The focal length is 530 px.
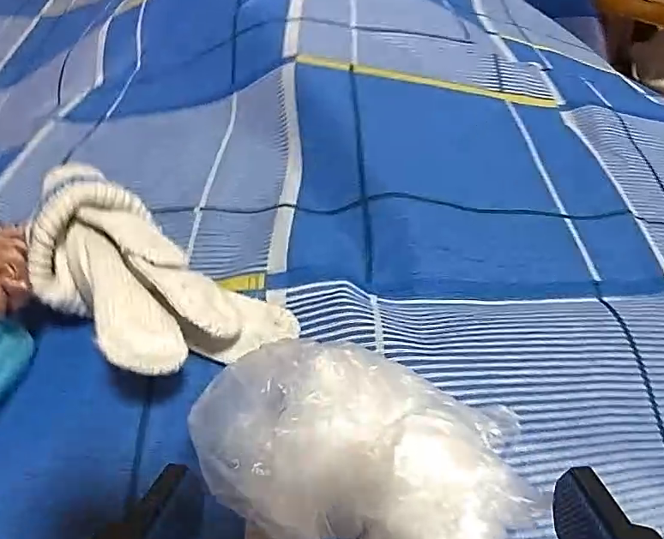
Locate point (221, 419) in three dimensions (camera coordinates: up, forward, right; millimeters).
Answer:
(-35, 121, -27)

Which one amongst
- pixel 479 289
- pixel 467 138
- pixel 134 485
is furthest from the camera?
pixel 467 138

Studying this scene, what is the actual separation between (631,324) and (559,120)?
0.16 metres

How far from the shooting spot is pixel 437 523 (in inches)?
4.10

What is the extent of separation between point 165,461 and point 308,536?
6.1 centimetres

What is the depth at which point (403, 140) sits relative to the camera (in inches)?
10.21

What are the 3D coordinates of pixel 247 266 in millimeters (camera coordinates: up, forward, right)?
(2, 211, -34)

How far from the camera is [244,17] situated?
0.33 meters

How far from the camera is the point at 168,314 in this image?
0.532 ft

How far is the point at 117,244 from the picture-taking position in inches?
6.80

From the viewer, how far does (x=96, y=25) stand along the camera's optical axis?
0.42 metres

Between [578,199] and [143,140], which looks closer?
[578,199]

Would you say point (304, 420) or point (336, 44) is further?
point (336, 44)

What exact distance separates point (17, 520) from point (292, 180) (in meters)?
0.19

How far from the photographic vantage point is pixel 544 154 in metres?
0.27

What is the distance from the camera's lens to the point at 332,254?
214mm

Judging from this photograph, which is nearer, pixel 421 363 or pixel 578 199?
pixel 421 363

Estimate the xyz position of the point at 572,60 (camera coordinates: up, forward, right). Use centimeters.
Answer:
(19.8, 42.2, 21.4)

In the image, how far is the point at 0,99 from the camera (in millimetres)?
429

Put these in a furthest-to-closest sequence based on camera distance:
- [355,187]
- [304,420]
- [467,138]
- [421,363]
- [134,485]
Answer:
[467,138]
[355,187]
[421,363]
[134,485]
[304,420]

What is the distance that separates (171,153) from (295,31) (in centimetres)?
11.3

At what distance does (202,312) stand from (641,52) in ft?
2.78
